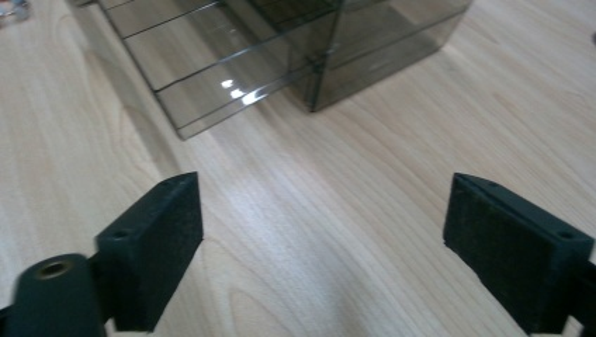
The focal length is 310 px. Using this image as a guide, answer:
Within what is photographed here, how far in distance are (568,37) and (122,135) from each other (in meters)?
0.37

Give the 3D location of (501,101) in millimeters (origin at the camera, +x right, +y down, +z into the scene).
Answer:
(148, -48, 220)

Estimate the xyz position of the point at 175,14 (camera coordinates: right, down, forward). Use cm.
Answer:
(-9.2, -11.5, 22.8)

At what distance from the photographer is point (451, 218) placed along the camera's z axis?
0.10m

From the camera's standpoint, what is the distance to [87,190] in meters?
0.15

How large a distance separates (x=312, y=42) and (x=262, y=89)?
3.5 centimetres

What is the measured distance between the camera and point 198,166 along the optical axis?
168mm

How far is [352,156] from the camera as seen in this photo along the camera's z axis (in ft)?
0.60

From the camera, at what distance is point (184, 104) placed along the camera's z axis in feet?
0.42

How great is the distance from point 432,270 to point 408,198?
0.04 meters

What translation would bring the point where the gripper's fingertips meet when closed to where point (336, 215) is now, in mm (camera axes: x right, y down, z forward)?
(12, 19, 51)

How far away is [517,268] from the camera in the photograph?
0.07m

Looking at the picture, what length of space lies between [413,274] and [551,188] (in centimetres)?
11.2

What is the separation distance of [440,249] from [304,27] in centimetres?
13.1

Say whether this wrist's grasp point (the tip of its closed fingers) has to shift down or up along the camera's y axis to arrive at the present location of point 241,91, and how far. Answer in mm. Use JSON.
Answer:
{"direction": "up", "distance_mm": 43}

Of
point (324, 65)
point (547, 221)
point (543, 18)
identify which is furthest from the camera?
point (543, 18)

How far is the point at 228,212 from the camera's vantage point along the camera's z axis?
0.16 meters

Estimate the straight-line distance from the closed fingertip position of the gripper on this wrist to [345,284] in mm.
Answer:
61

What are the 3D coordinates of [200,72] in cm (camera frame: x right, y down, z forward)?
(-3.9, -3.8, 12.2)

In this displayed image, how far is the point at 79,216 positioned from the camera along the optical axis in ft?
0.49

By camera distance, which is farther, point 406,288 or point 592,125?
point 592,125

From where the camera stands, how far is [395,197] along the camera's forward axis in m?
0.17

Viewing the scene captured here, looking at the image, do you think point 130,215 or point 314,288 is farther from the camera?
point 314,288

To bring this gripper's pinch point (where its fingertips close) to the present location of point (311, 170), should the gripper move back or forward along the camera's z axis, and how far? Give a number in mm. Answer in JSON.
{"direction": "forward", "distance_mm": 62}

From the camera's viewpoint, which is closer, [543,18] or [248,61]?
[248,61]

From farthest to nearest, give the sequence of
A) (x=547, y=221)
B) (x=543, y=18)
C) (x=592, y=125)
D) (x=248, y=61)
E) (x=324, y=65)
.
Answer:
(x=543, y=18) → (x=592, y=125) → (x=324, y=65) → (x=248, y=61) → (x=547, y=221)

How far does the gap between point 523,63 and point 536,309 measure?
24.9 cm
